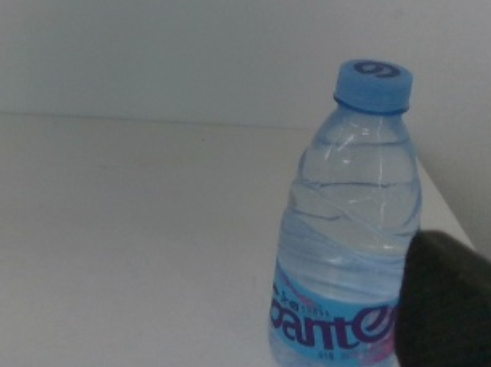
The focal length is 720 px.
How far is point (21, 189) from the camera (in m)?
0.532
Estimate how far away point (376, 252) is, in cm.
32.8
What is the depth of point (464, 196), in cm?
67.0
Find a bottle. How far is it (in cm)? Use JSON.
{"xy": [350, 223], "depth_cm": 32.6}
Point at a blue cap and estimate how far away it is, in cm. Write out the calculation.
Location: (374, 82)
Opposite edges: (338, 81), (409, 92)
Size in pixels = √((409 - 338)² + (92 - 81)²) = 72 px
Physical size ≈ 3.0 cm
Distance from the camera = focal length × physical size / size in pixels = 720 × 3.0 / 72 = 30.0 cm
